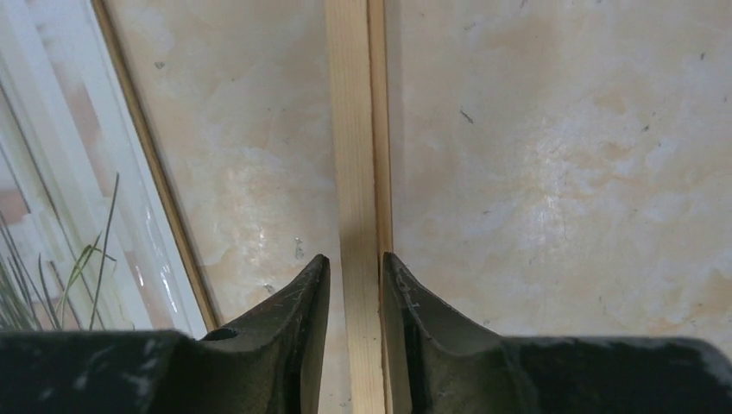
Taken left-right from the claw, the thin brown strip seen at column 156, row 172 is located 8.8 centimetres to the left.
The remaining forward travel before the fingers are even with the thin brown strip seen at column 156, row 172 is 3.7 centimetres.
